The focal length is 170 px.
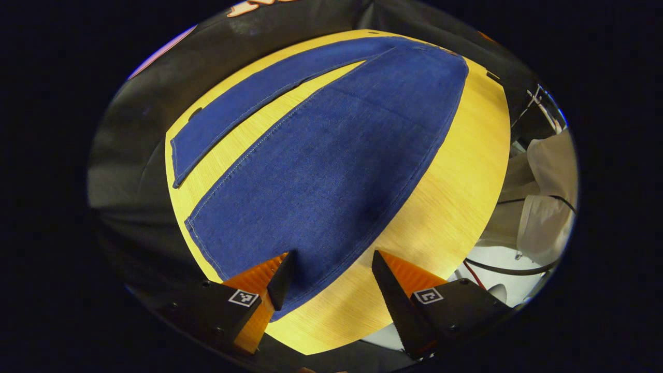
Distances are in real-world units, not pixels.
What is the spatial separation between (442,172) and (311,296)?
0.187 m

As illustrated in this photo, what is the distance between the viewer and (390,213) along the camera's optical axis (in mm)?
135

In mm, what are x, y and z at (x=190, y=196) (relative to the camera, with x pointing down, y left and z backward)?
(11, 204, -175)

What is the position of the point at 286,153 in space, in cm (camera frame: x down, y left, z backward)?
(-4.3, 4.6, -16.4)

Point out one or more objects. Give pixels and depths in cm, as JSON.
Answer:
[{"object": "yellow wooden table", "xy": [456, 197], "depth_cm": 12.9}]

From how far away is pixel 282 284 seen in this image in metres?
0.103

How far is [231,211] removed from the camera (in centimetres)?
15.5

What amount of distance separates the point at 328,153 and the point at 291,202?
6.3 cm

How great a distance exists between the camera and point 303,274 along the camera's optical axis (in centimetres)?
13.1

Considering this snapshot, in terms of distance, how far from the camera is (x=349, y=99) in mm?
174

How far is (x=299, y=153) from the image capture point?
16.1cm

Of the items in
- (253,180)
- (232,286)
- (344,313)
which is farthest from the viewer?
(253,180)

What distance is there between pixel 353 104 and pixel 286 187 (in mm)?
133

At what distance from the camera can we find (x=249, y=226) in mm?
147

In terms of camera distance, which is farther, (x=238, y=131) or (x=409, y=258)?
(x=238, y=131)

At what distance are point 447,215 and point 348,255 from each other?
10.2 cm

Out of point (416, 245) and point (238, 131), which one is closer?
point (416, 245)

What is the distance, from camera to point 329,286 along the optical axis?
0.416 feet
